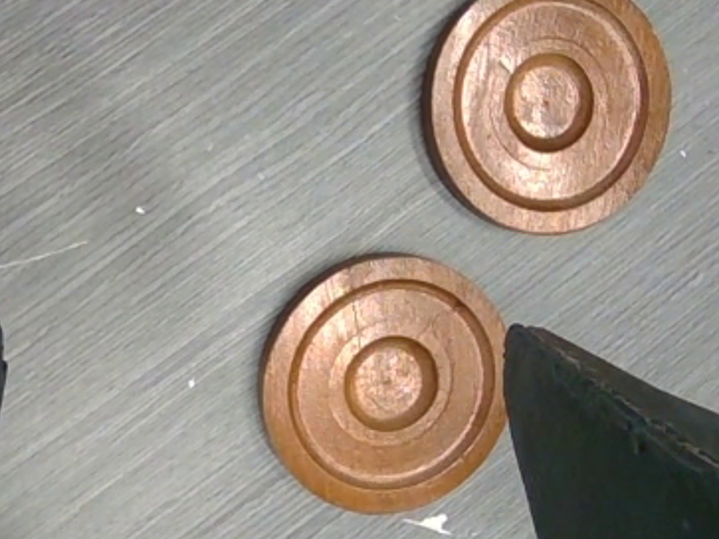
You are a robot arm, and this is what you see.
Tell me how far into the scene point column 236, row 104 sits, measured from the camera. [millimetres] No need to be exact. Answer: about 333 mm
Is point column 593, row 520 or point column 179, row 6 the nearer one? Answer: point column 593, row 520
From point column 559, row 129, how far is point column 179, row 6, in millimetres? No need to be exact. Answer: about 166 mm
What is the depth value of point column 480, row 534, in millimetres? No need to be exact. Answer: about 396 mm
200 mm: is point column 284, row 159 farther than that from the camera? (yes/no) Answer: yes
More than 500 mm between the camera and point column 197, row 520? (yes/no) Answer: no
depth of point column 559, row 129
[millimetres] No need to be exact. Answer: about 371 mm
